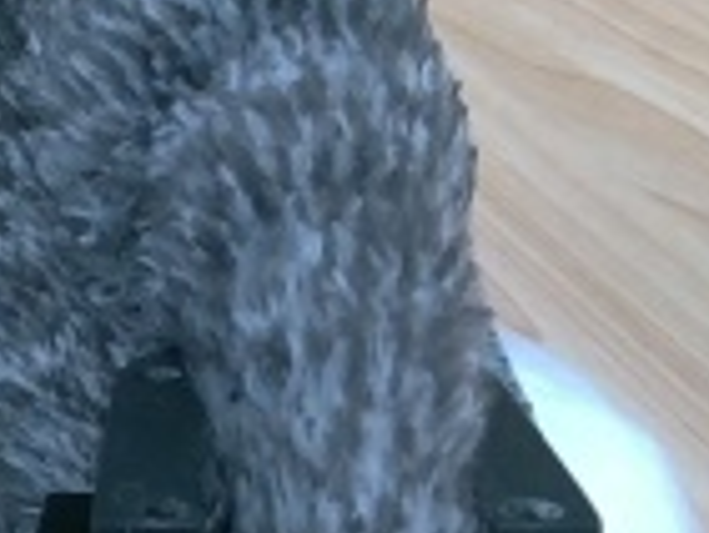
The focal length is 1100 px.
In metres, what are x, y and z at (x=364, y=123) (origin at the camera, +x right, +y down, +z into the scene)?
(0.000, -0.012, 0.093)

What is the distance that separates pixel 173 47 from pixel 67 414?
3.8cm

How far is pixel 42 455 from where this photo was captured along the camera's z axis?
11.1 cm

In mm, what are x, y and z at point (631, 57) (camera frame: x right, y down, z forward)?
(68, -52, 294)

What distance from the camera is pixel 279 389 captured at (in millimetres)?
81

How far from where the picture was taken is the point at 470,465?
0.269ft

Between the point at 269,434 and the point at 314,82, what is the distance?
32 mm

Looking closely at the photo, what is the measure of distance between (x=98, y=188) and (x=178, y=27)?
17 millimetres

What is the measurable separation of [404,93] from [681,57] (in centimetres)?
21.5

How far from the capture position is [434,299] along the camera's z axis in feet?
0.29

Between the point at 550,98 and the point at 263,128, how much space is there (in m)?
0.21

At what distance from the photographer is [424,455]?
0.08 m

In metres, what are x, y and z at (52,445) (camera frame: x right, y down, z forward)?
(-0.032, 0.019, 0.110)

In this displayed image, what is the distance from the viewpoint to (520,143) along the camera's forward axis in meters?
0.28

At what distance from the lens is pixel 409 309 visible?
0.281ft

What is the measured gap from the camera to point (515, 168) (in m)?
0.28

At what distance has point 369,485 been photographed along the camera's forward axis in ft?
0.25
